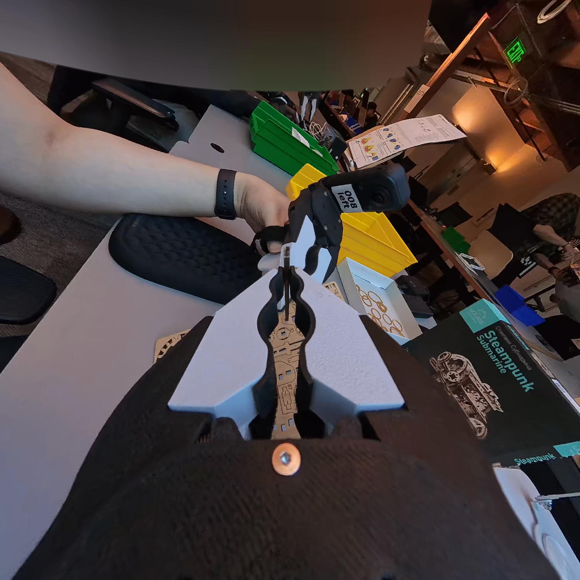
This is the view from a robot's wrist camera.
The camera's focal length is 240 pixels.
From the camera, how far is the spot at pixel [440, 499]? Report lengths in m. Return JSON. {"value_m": 0.045}
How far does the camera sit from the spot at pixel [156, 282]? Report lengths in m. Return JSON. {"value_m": 0.272}
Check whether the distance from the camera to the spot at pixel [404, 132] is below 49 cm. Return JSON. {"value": false}
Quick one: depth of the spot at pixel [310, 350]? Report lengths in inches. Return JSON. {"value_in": 3.2}
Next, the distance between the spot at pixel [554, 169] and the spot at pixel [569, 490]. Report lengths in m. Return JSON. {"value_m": 5.804}
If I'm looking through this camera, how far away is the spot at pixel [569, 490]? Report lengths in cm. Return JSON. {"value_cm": 90.6}
